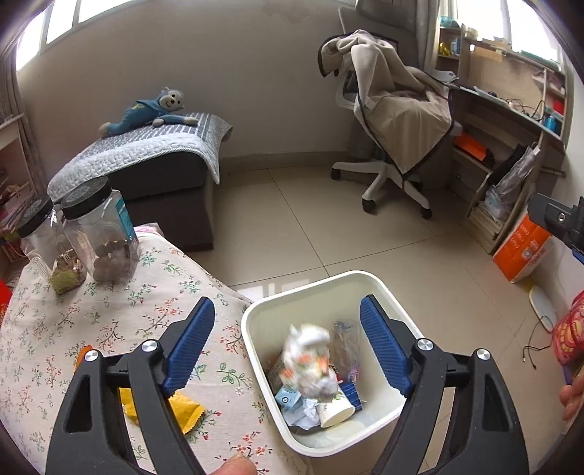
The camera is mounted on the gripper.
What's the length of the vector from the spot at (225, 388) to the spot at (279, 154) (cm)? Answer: Roughly 118.3 centimeters
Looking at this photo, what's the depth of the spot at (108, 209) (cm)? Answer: Roughly 24.3 centimeters
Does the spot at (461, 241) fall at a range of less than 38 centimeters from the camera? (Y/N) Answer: N
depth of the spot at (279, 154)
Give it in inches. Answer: Roughly 46.9 inches
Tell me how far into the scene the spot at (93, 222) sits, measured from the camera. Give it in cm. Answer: Roughly 22.2 centimeters
